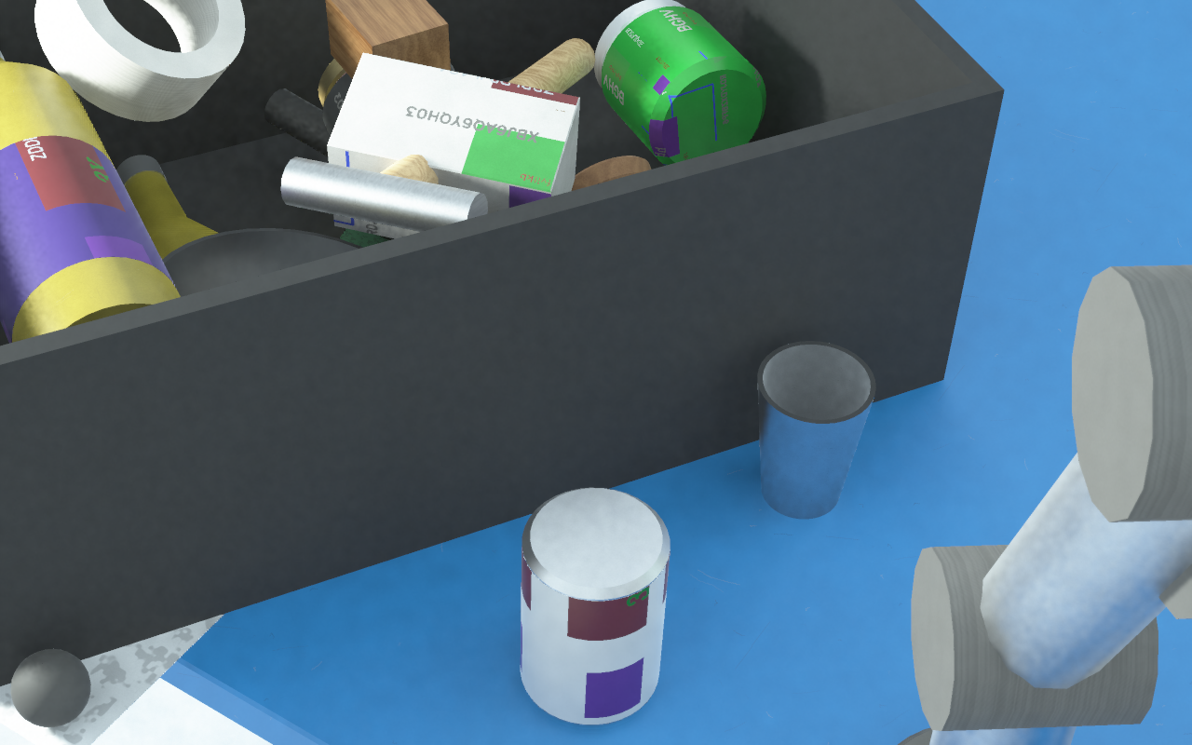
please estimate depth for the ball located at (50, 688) 103.9 cm
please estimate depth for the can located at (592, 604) 100.5 cm
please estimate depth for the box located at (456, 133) 114.0 cm
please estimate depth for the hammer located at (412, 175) 111.1 cm
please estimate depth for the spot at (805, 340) 118.7 cm
